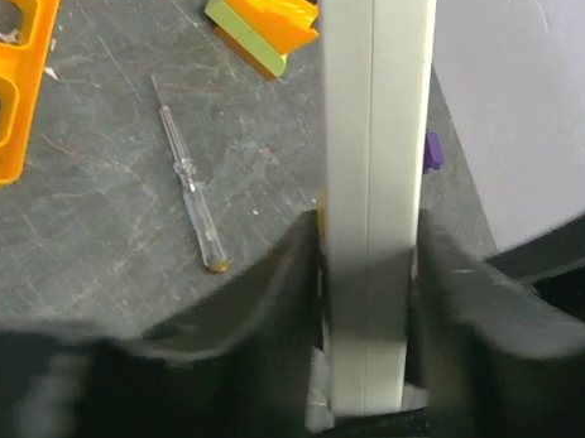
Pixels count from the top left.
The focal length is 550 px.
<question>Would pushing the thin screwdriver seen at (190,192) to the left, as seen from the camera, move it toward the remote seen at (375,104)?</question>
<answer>No.</answer>
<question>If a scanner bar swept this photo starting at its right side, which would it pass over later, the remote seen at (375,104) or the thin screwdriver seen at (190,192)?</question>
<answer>The thin screwdriver.</answer>
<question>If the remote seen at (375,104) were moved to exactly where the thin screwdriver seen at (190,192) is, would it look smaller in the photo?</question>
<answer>Yes.</answer>
